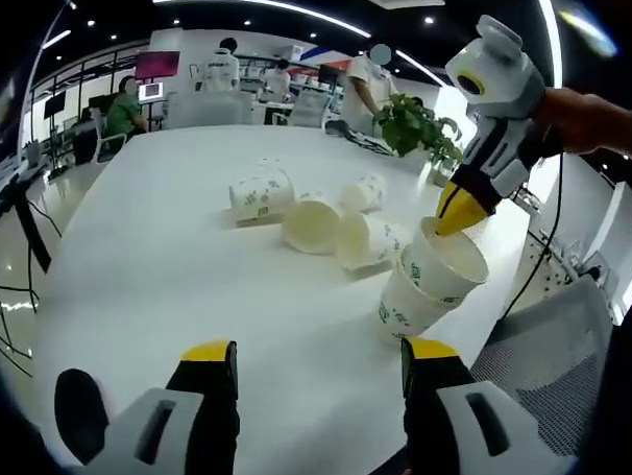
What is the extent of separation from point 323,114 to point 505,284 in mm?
2532

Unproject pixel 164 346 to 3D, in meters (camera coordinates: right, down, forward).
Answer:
(-0.141, 0.100, 0.150)

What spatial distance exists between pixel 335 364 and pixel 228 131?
0.953 m

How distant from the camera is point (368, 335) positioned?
0.686ft

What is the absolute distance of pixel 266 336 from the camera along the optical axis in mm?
189

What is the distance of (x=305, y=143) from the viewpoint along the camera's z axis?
818 millimetres

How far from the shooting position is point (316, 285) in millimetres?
253

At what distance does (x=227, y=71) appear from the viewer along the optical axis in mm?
1656

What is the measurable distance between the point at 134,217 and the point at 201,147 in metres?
0.409

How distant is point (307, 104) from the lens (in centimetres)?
215.0

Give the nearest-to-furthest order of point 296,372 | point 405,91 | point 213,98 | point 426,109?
point 296,372
point 426,109
point 213,98
point 405,91

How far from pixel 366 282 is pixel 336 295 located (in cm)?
5.0

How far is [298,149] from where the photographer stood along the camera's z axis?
28.24 inches

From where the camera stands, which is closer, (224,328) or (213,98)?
(224,328)

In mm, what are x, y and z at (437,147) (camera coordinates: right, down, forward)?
(479, -357, 727)

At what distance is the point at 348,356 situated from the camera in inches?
7.35

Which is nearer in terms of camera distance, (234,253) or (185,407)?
(185,407)

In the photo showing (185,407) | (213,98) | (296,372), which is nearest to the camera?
(185,407)

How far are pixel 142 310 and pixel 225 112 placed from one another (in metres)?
1.039

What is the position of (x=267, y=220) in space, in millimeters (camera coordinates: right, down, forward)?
(-75, -26, 336)

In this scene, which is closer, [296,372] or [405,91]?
[296,372]

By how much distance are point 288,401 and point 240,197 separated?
0.830ft

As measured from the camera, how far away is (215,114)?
0.874 meters
